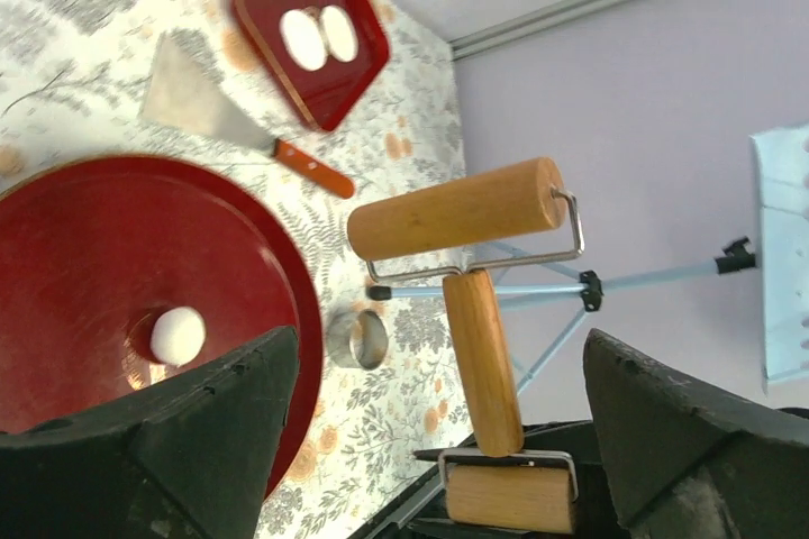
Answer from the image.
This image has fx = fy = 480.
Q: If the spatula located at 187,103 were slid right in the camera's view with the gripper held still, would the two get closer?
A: Yes
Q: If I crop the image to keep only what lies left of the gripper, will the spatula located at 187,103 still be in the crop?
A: Yes
